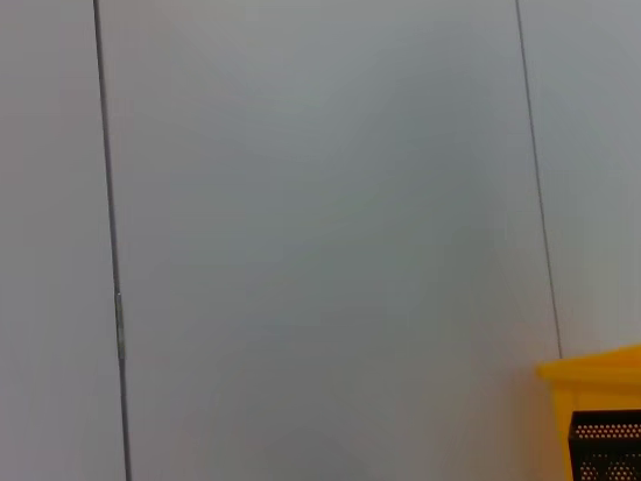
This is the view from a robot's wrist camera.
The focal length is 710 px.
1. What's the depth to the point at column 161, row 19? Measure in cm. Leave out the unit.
51.0
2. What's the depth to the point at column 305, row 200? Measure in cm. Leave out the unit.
55.7
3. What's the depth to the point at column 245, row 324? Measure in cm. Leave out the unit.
52.1
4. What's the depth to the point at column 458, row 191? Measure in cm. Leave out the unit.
63.5
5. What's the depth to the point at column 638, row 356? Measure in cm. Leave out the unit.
65.4
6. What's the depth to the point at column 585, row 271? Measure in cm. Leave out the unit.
70.0
